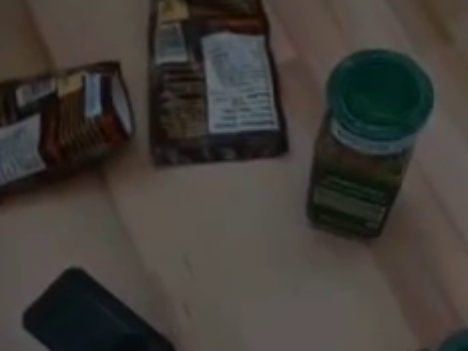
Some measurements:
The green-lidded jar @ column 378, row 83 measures 40mm across.
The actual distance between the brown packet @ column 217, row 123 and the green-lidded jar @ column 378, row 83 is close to 133mm.
